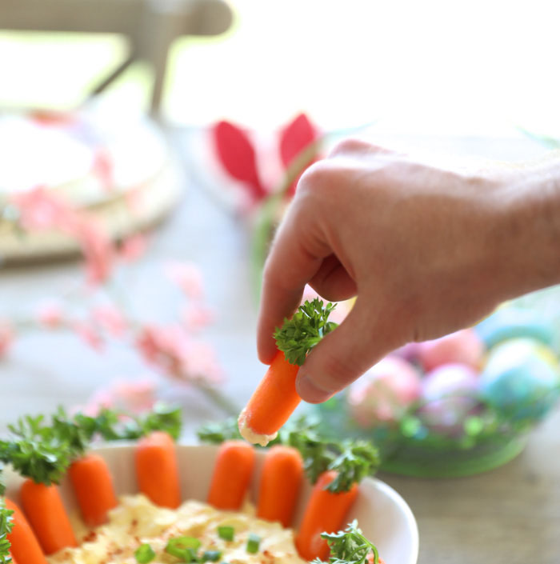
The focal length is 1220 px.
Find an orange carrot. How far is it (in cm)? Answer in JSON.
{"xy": [270, 402], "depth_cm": 56.0}
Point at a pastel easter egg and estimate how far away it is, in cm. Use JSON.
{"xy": [514, 327], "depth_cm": 81.9}
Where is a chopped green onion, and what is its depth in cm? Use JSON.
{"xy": [183, 548], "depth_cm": 61.2}
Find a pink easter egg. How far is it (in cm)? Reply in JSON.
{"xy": [384, 392], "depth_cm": 73.7}
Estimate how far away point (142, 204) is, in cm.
109.6
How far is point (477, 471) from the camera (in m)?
0.761
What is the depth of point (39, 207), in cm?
95.7
